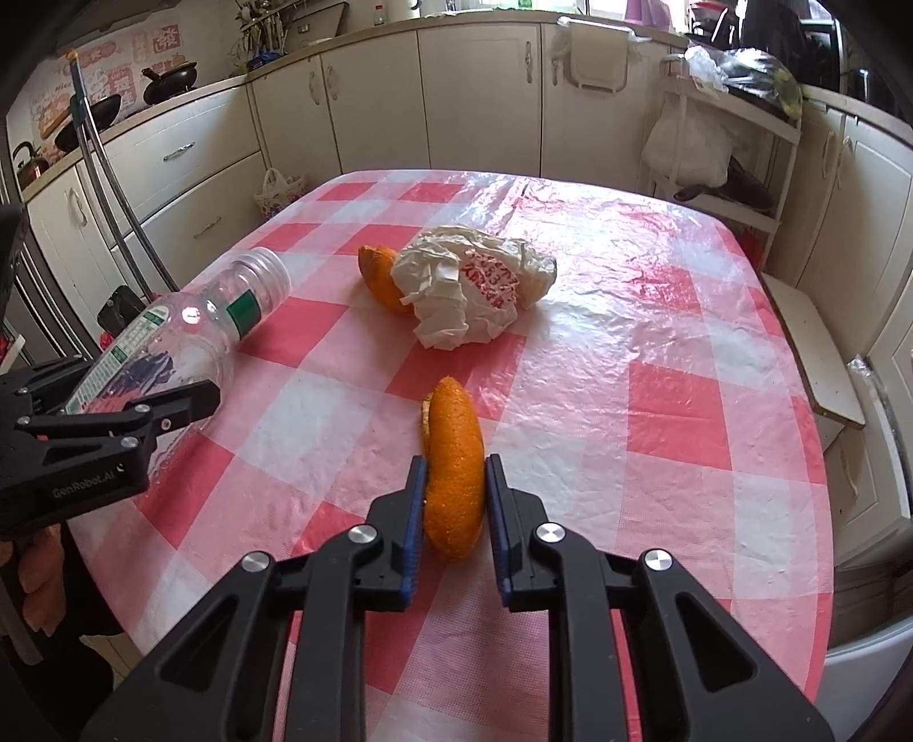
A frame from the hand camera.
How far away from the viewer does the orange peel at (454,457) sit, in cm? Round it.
11 cm

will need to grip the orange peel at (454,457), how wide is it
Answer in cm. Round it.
2 cm

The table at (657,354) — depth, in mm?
163 mm

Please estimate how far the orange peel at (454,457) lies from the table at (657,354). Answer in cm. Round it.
12 cm

